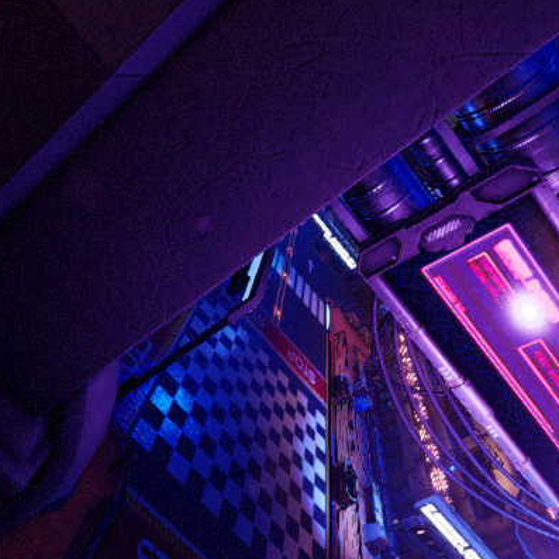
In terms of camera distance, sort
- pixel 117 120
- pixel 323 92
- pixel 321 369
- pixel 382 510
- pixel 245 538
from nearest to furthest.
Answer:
1. pixel 323 92
2. pixel 117 120
3. pixel 245 538
4. pixel 382 510
5. pixel 321 369

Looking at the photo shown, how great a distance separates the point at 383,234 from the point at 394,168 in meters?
1.43

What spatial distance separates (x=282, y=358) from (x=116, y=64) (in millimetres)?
25270

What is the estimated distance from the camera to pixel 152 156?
6031 mm

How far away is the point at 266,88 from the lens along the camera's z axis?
5.50m

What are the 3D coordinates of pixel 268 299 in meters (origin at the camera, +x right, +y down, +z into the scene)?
(-0.82, 1.27, 32.00)

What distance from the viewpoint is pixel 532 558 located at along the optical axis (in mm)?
13814

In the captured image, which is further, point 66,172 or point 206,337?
point 206,337

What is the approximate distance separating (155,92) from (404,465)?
90.2 feet

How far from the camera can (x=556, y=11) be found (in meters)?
4.87

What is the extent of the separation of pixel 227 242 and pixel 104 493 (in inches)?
431

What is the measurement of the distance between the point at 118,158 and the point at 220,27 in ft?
7.26

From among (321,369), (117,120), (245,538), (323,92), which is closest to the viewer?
(323,92)

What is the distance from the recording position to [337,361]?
34651mm

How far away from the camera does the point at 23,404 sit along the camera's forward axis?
822 centimetres

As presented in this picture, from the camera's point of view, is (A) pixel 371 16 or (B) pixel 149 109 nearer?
(A) pixel 371 16

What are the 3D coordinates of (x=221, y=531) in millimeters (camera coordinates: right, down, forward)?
(-2097, 8980, 17027)

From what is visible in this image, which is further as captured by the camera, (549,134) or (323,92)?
(549,134)

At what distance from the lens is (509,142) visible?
7.05 m

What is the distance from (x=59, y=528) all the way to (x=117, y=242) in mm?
9567

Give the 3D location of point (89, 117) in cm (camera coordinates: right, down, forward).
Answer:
(-227, -194, 519)

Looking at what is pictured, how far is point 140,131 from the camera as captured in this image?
19.3ft

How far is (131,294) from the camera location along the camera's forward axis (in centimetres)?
701
